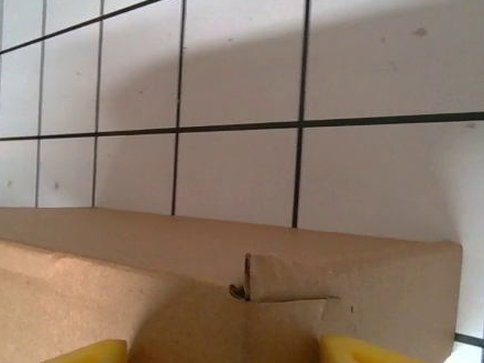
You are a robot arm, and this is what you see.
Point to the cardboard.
(x=81, y=274)
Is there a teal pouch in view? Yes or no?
no
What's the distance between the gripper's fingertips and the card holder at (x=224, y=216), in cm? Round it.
I don't see any card holder in this image.
